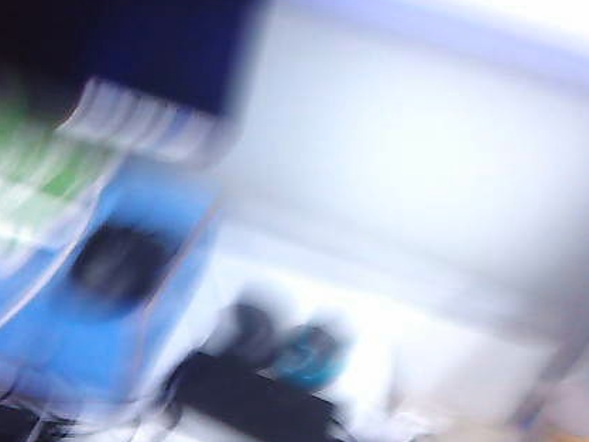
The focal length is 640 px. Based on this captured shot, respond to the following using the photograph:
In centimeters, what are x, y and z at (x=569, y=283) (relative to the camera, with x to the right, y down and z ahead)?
(29.8, 6.7, 69.7)

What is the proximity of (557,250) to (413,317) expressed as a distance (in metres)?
0.168

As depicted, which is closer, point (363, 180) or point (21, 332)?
point (21, 332)

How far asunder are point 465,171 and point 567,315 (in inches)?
7.92

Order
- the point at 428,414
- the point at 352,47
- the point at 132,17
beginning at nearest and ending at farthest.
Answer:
the point at 132,17
the point at 352,47
the point at 428,414

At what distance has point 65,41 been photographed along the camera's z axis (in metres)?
0.553

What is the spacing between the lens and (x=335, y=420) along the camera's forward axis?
60.1cm

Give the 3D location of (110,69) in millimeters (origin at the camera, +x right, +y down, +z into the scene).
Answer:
(-160, -132, 559)

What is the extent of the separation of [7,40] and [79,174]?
0.441 feet

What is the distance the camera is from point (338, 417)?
0.605 metres

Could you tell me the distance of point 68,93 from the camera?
22.74 inches

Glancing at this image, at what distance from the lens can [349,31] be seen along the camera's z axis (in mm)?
603

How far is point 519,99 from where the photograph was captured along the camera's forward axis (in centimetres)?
60.8

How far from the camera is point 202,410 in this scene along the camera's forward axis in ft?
1.884

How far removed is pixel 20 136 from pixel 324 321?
0.371 m

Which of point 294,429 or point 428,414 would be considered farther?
point 428,414

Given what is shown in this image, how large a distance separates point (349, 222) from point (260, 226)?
0.102 m

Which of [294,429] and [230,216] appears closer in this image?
[294,429]

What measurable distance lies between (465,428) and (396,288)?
0.548 feet

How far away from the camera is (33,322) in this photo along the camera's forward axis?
532 millimetres

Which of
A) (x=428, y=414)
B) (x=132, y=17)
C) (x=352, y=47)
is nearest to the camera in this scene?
(x=132, y=17)

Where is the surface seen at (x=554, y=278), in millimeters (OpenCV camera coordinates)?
(282, 63, 699)

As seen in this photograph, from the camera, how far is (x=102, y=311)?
521mm
